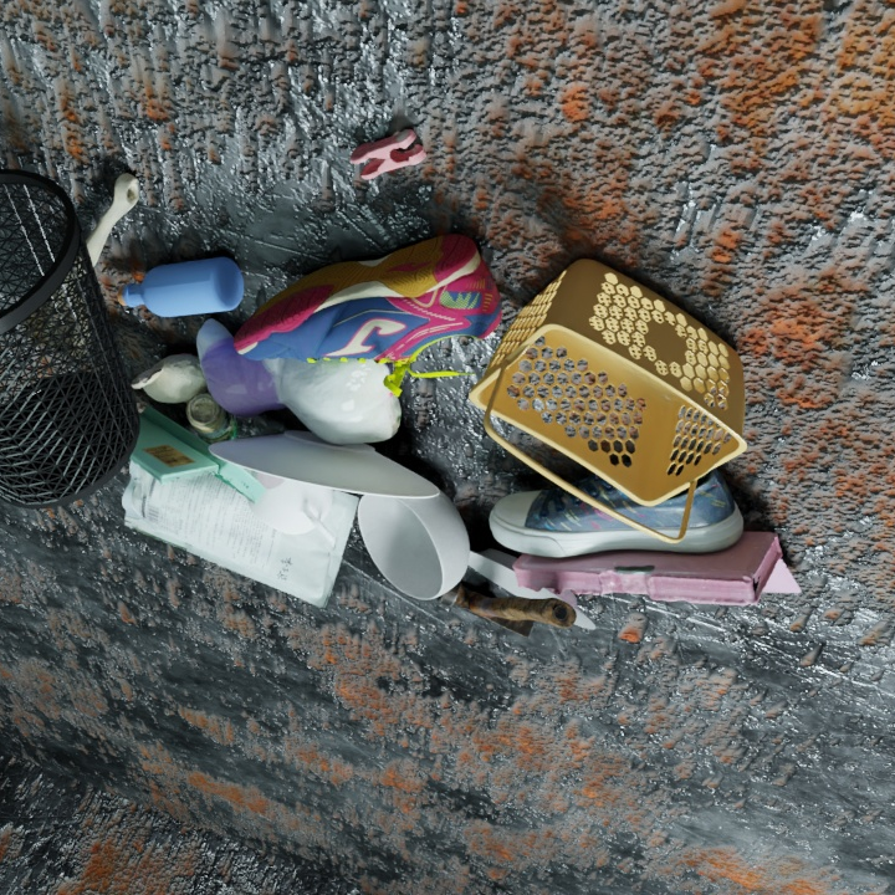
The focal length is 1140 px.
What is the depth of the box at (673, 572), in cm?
109.9
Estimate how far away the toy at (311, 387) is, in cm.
107.4
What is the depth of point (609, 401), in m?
0.811
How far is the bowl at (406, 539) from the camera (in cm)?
121.0
